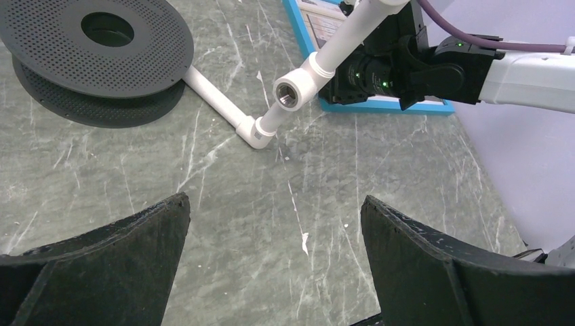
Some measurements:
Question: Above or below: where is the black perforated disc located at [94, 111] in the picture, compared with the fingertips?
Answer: above

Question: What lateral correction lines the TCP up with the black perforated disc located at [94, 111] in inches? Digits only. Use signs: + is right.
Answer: -9.2

